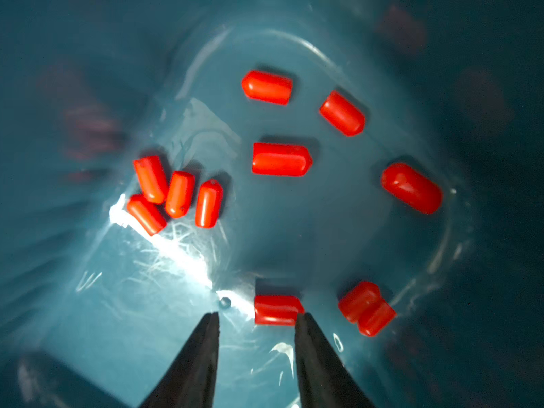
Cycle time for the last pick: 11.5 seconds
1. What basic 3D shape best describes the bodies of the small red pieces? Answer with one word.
Cylinder
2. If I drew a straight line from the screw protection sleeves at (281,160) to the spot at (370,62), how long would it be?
0.049 metres.
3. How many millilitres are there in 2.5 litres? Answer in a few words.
2,500 millilitres
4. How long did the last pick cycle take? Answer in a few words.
11.5 seconds
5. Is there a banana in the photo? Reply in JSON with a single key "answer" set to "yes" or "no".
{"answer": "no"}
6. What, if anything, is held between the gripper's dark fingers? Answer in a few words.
Nothing is clearly held
